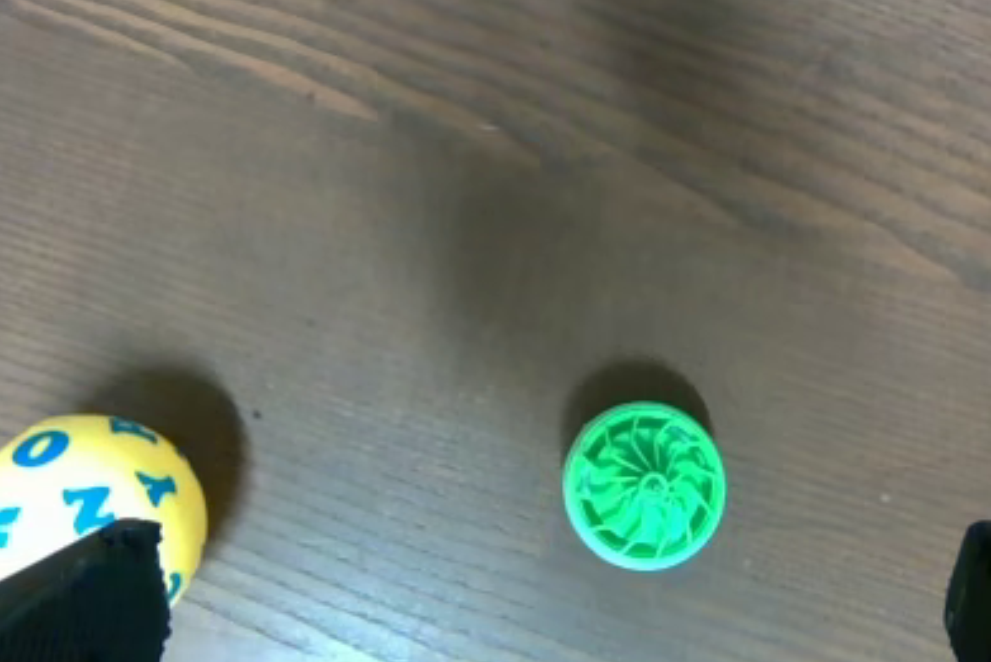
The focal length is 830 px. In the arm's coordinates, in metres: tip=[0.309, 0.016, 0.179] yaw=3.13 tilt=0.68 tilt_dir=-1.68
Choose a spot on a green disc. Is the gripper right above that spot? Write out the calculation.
Green disc: at (645, 475)
Going straight down, the gripper lands at: (496, 493)
Error right in the picture ≈ 0.045 m
Error up in the picture ≈ 0.007 m
Picture right, in the arm's axes = (cos(yaw), sin(yaw)) = (cos(3.13), sin(3.13)) = (-1.000, 0.012)
Picture up, in the arm's axes = (-sin(yaw), cos(yaw)) = (-0.012, -1.000)
Move = error right × picture right + error up × picture up = 0.045 × (-1.000, 0.012) + 0.007 × (-0.012, -1.000) = (-0.045, -0.006) m
New position = tip + move = (0.309, 0.016) + (-0.045, -0.006) = (0.264, 0.010) m
Distance to move = √((-0.045)² + (-0.006)²) = 0.045 m
Lined up (within 0.02 m)? 0.045 ≥ 0.02, so no
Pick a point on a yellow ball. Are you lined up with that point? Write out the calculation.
Yellow ball: at (87, 473)
Going straight down, the gripper lands at: (496, 493)
Error right in the picture ≈ -0.111 m
Error up in the picture ≈ 0.007 m
Picture right, in the arm's axes = (cos(yaw), sin(yaw)) = (cos(3.13), sin(3.13)) = (-1.000, 0.012)
Picture up, in the arm's axes = (-sin(yaw), cos(yaw)) = (-0.012, -1.000)
Move = error right × picture right + error up × picture up = -0.111 × (-1.000, 0.012) + 0.007 × (-0.012, -1.000) = (0.111, -0.008) m
New position = tip + move = (0.309, 0.016) + (0.111, -0.008) = (0.420, 0.008) m
Distance to move = √(0.111² + (-0.008)²) = 0.111 m
Lined up (within 0.02 m)? 0.111 ≥ 0.02, so no
